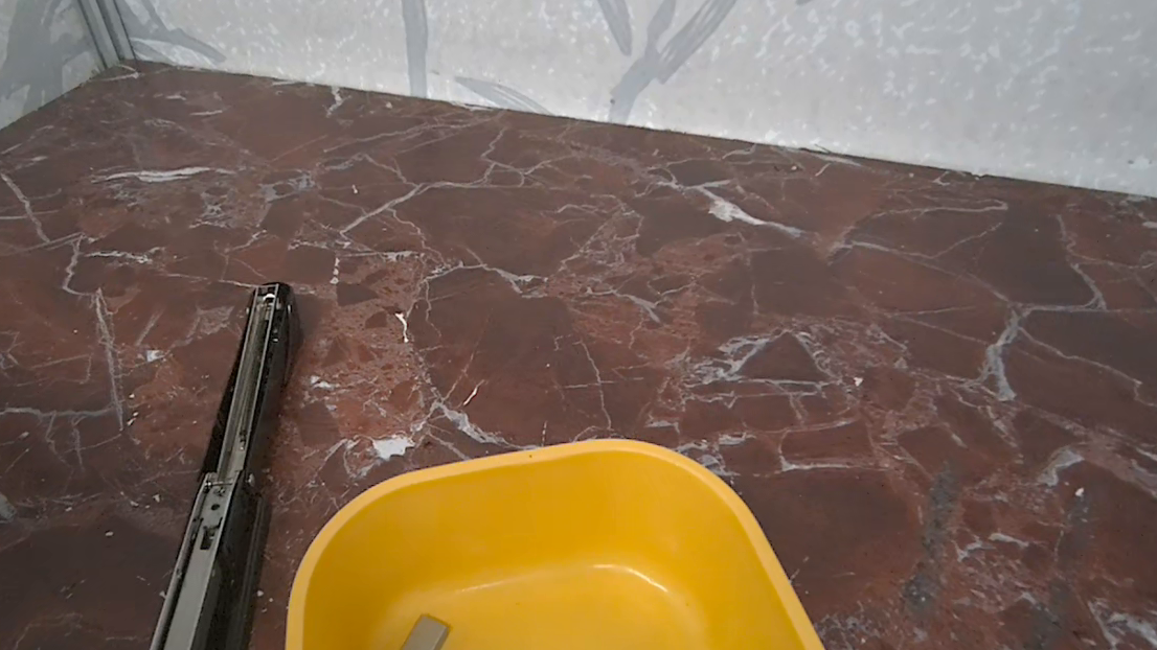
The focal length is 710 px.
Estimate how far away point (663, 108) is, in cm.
62.3
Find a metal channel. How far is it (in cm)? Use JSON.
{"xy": [222, 514], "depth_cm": 31.6}
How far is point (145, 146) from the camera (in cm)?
63.5
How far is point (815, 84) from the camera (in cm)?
56.2
